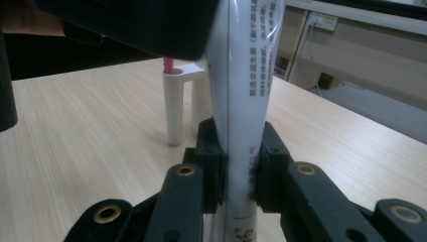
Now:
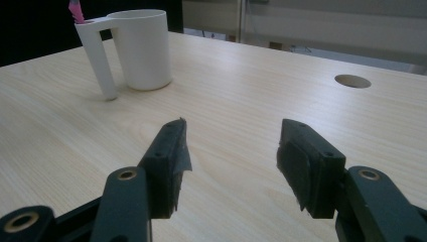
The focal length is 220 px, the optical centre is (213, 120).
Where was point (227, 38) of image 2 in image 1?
[278, 62]
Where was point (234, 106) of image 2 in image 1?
hidden
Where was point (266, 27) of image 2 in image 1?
[323, 57]
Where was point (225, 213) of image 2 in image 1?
out of view
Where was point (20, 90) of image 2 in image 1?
[88, 106]
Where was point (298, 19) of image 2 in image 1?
[361, 56]
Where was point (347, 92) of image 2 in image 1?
out of view
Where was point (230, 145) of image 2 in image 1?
out of view
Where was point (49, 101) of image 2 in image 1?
[113, 129]
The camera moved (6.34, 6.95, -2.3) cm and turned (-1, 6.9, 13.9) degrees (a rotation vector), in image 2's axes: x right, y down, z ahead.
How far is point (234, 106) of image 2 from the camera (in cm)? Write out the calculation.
In image 1: hidden, so can't triangulate
Depth ~ 27.8 cm
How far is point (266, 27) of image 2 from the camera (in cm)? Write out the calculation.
In image 1: (323, 57)
Lens distortion: small
With the camera's turn undone = (323, 57) rotated by (1, -6.9, -13.9) degrees = (275, 35)
Disparity in x = 275 - 266 = 9 px, too small to triangulate
Depth ~ 165.7 cm
